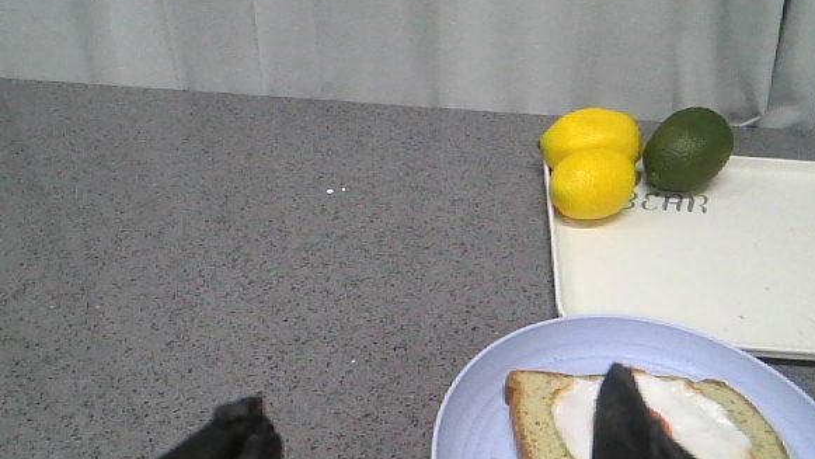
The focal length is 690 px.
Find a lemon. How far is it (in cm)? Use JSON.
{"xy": [591, 127], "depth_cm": 58.2}
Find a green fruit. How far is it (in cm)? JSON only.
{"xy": [690, 148], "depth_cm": 57.4}
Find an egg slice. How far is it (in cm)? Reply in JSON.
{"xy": [699, 424], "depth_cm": 36.8}
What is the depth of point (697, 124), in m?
0.58
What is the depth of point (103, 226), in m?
0.54
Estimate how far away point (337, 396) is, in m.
0.42
